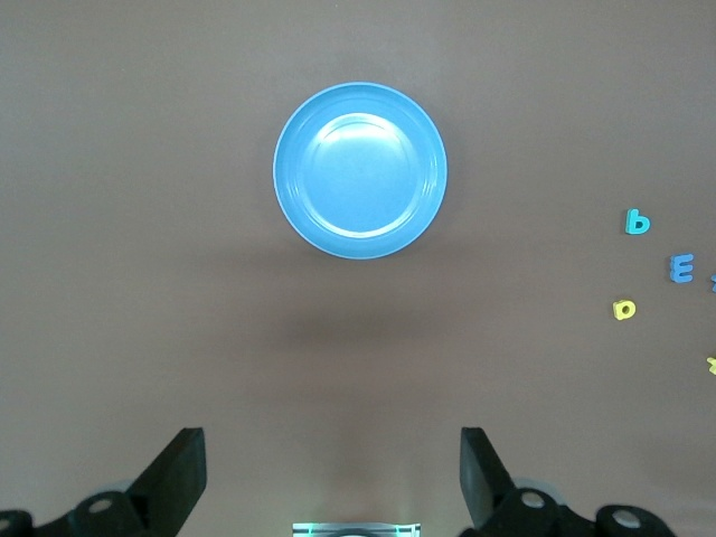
Moving straight along its axis, the tool tip reaches the level of the blue plate at (360, 171) after 35.9 centimetres.
The side offset from the fingertips to the blue plate at (360, 171) works out to 0.9 centimetres right.
From the wrist cam's viewpoint, getting the tool on the blue plate at (360, 171) means going up.
